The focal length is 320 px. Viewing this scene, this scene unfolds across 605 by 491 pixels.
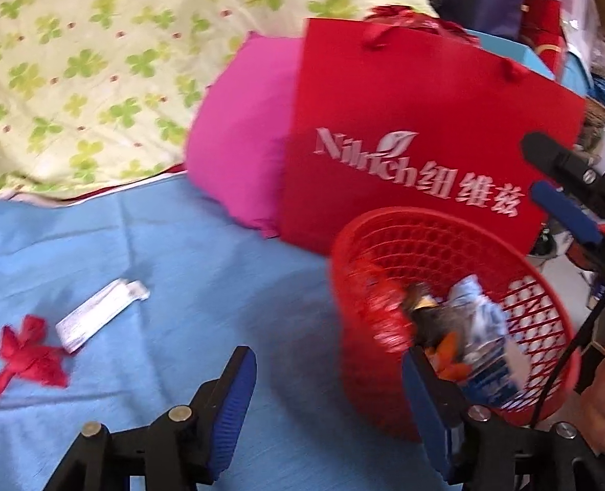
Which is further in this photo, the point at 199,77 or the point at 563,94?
the point at 199,77

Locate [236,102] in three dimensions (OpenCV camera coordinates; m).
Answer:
(-0.117, -0.247, 0.495)

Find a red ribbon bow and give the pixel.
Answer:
(25,361)

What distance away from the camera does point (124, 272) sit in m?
0.398

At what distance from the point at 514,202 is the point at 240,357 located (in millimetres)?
335

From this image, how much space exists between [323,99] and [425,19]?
0.265 metres

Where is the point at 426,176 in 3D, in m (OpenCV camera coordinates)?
(0.130, -0.076, 0.312)

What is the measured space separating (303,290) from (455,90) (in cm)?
30.0

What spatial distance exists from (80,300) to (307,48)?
428 mm

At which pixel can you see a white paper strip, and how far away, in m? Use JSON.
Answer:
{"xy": [99, 313], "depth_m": 0.305}

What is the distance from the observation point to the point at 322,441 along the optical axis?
23.8 cm

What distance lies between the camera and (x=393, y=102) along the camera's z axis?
0.288 m

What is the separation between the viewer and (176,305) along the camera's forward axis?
35.4cm

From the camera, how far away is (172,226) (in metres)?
0.505

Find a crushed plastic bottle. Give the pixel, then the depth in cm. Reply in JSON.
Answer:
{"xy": [485, 356], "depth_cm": 23.2}

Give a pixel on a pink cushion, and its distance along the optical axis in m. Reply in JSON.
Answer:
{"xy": [240, 137], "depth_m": 0.473}

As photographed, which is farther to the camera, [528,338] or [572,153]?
[528,338]

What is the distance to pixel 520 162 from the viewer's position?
268 millimetres

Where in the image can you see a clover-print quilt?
[87, 50]

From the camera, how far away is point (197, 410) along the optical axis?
0.077m

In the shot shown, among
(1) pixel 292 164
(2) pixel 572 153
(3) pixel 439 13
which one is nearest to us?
(2) pixel 572 153

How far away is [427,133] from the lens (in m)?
0.287

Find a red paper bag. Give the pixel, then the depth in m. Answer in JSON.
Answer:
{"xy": [429, 126], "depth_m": 0.283}
